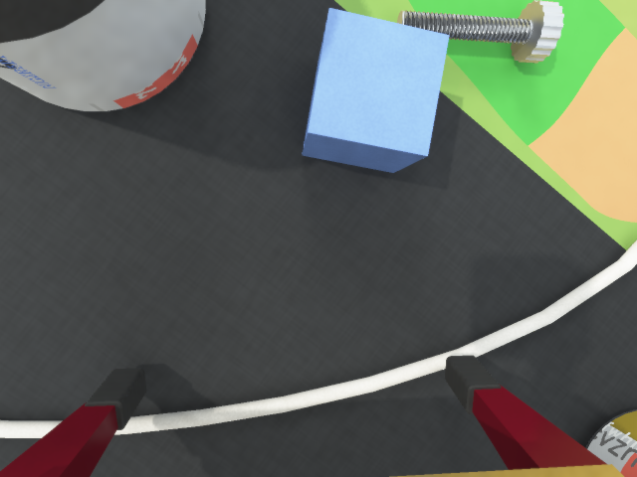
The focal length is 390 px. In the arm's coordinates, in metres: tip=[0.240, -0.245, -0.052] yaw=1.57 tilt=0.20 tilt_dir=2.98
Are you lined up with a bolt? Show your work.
Bolt: at (524, 31)
Where the gripper would land: (297, 364)
Error right in the picture ≈ 0.080 m
Error up in the picture ≈ 0.115 m
Picture right, in the arm's axes = (cos(yaw), sin(yaw)) = (cos(1.57), sin(1.57)) = (0.001, 1.000)
Picture up, in the arm's axes = (-sin(yaw), cos(yaw)) = (-1.000, 0.001)
Move = error right · picture right + error up · picture up = 0.080 · (0.001, 1.000) + 0.115 · (-1.000, 0.001) = (-0.115, 0.080) m
Goal = tip + move = (0.240, -0.245) + (-0.115, 0.080) = (0.125, -0.165) m
Length of the move = √((-0.115)² + 0.080²) = 0.140 m
Lined up (within 0.02 m)? 0.140 ≥ 0.02, so no
